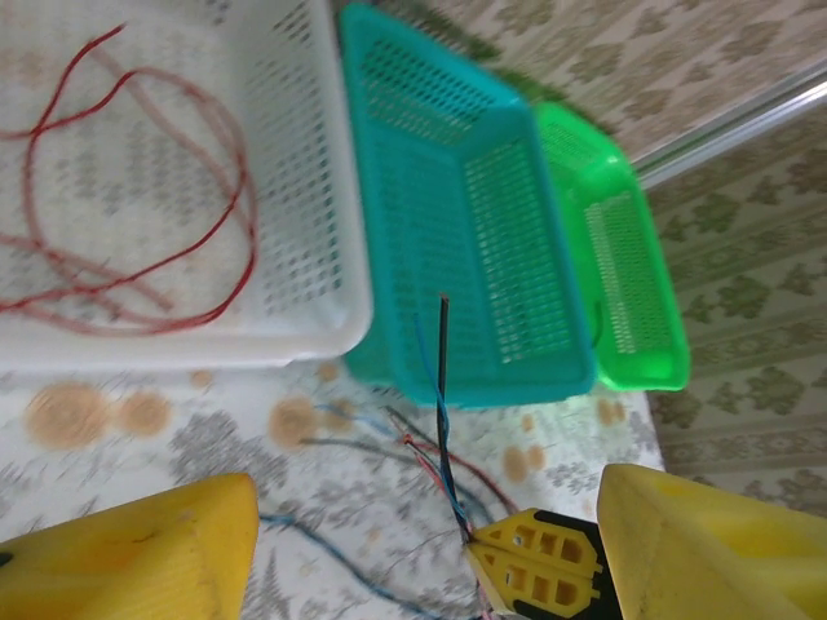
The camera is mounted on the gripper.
Along where the gripper points, the separation between its tips and the white basket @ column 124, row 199 is 10.9 inches.
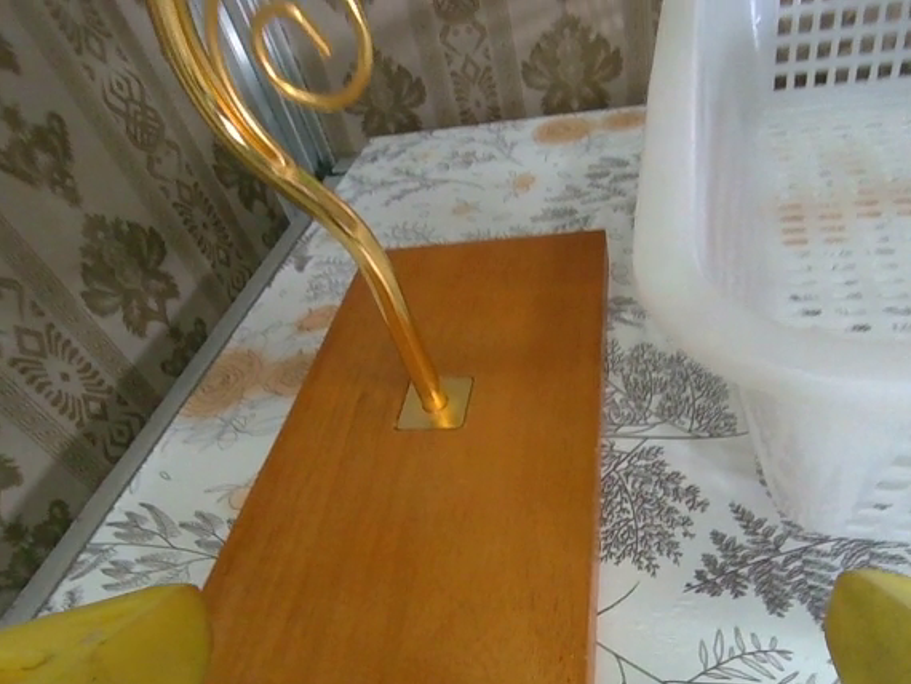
Along where the gripper points, the separation between its tips and the white basket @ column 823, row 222 is 8.3 inches.
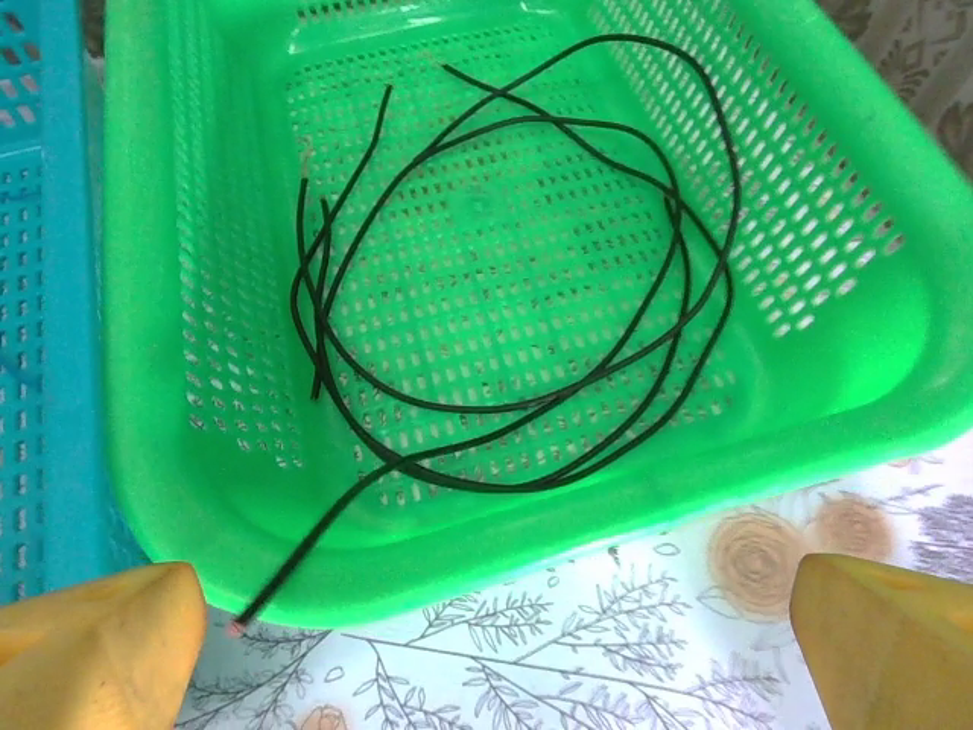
Along where the gripper points, the separation between its tips and the teal basket @ column 63, row 533 is 1.4 inches.
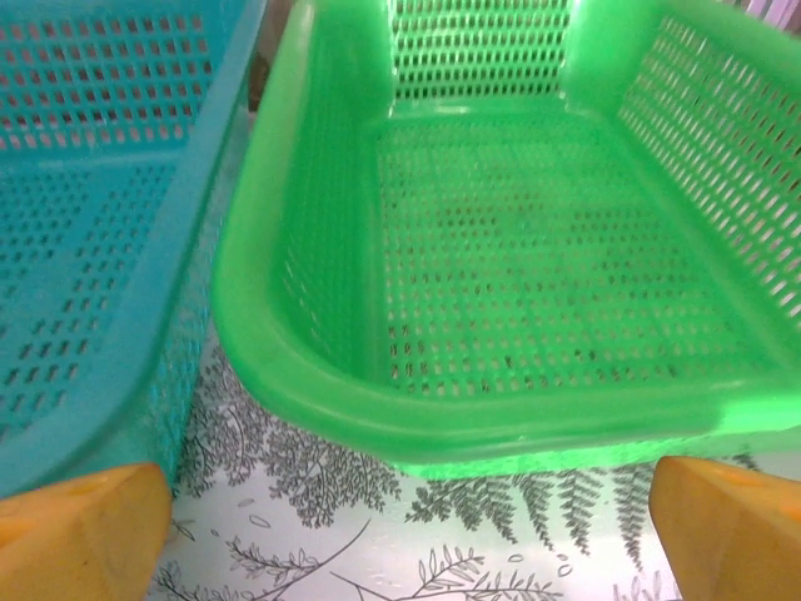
Along where the gripper points, the separation between its tips and the teal basket @ column 123, row 99 is 12.1 inches.
